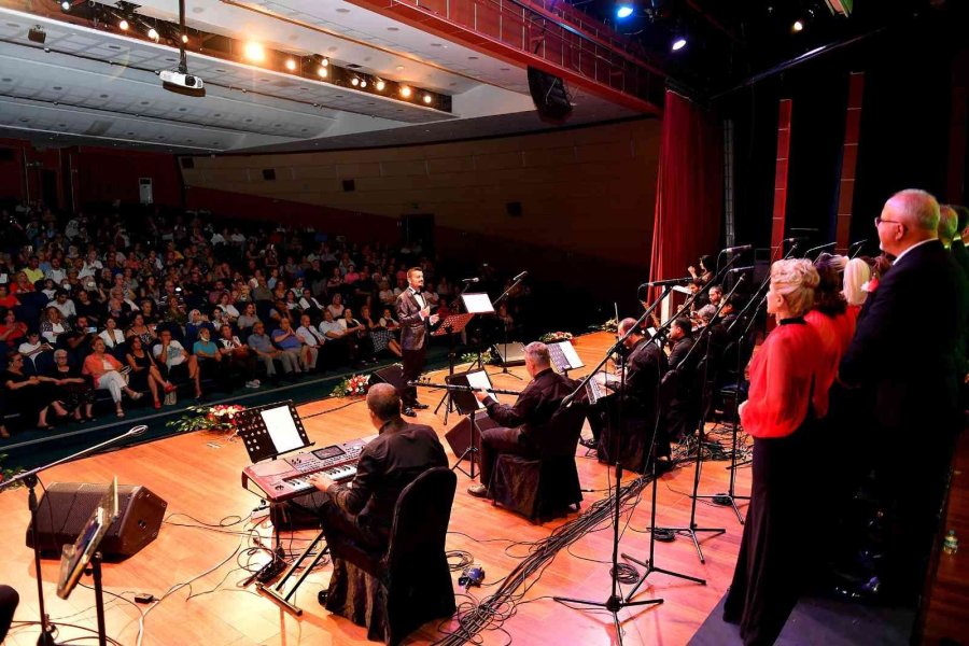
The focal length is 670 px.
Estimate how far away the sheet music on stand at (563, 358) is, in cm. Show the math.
Edge pixels: (561, 340), (569, 370)
Actual span ≈ 27.1 cm
Span in pixels = sqrt((569 - 561)^2 + (370 - 340)^2) = 31 px
Distance from the camera = focal length * actual span / span in pixels = 670 * 27.1 / 31 = 585.7 cm
